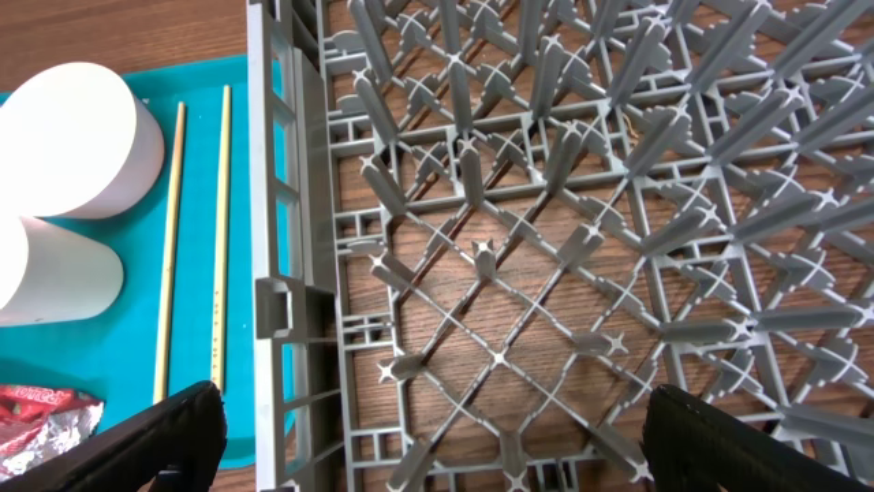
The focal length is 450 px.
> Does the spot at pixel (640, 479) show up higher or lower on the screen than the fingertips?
lower
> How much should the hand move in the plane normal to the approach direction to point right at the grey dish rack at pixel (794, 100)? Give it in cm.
17 cm right, 5 cm up
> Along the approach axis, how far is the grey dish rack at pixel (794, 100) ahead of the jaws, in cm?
about 15 cm
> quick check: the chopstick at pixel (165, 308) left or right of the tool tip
left
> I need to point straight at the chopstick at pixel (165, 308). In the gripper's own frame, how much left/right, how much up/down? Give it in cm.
20 cm left, 11 cm down
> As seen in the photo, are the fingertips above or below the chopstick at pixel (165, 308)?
below
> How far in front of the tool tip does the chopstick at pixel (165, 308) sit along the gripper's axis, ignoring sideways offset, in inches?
about 8 in
